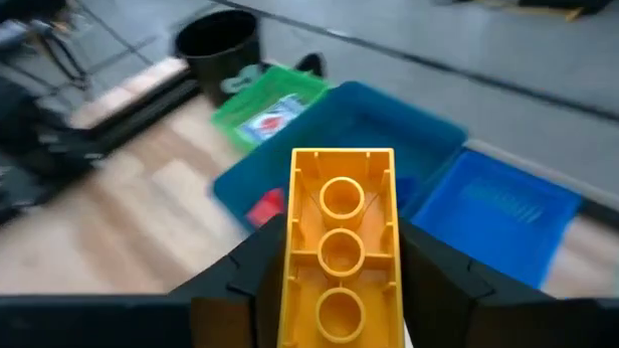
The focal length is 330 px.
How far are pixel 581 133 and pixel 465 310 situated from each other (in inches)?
74.27

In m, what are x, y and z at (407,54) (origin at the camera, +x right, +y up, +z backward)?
(0.623, 0.758, -2.076)

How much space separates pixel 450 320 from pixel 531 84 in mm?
2100

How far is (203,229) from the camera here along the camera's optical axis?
412 millimetres

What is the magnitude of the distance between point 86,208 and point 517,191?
0.551 m

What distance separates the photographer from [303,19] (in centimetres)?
254.9

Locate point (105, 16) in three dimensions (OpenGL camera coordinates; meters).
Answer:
(-1.836, 1.411, -2.893)

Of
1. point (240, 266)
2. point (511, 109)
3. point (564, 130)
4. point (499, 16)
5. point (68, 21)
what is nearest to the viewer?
point (240, 266)

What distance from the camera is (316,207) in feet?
0.348

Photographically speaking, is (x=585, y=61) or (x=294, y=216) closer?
(x=294, y=216)

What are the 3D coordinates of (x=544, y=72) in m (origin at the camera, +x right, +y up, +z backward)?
(1.290, 0.555, -1.785)

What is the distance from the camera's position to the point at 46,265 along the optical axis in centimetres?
40.8

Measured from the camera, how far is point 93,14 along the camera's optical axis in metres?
2.957

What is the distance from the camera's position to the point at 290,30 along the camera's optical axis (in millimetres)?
2470

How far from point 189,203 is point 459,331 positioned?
16.70 inches

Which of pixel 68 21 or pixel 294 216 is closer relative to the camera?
pixel 294 216

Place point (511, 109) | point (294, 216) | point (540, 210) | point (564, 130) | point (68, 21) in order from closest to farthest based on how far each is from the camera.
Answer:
point (294, 216), point (540, 210), point (564, 130), point (511, 109), point (68, 21)

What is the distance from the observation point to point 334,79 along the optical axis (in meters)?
2.002

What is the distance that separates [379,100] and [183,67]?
1.347 ft

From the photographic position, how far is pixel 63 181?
48.2cm

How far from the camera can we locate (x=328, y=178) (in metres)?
0.110

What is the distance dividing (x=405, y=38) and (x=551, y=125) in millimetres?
1060

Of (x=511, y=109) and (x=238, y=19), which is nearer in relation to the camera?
(x=238, y=19)
